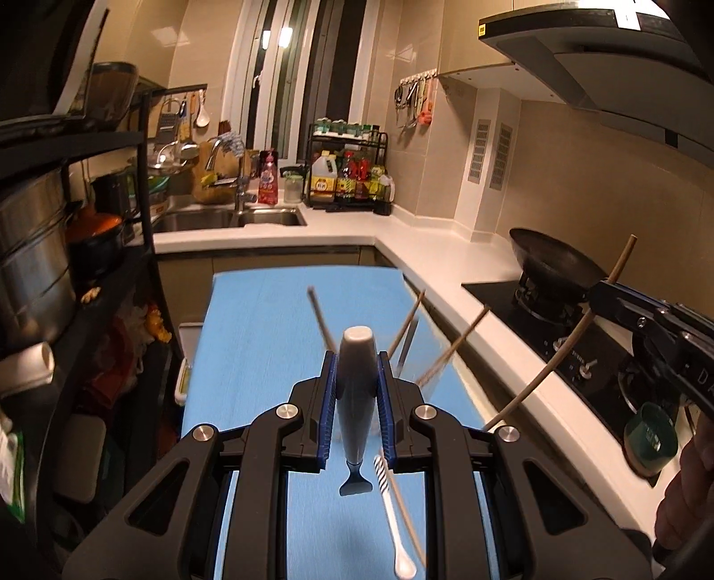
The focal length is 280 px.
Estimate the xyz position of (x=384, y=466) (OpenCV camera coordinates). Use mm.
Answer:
(37, 238, 316)

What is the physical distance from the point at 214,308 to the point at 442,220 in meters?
1.01

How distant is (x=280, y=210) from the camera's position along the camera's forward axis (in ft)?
4.03

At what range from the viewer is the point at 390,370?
103 millimetres

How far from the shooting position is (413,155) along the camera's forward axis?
1.09m

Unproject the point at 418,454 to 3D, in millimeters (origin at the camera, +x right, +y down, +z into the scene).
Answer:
(17, 45, 64)

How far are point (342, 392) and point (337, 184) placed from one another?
1.27m

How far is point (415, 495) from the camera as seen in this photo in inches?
11.03

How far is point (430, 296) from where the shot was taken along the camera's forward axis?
2.267 feet

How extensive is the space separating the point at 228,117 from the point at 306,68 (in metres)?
0.50

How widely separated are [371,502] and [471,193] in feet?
3.83

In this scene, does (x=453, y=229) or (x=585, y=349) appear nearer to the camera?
(x=585, y=349)

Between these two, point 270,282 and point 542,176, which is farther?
point 542,176

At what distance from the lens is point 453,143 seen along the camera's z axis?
3.311ft

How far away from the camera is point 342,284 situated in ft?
2.39

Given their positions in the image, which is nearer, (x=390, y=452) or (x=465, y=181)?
(x=390, y=452)

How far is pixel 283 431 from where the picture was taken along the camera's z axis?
0.07 meters

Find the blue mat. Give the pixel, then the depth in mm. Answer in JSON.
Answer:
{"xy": [254, 335], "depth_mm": 520}
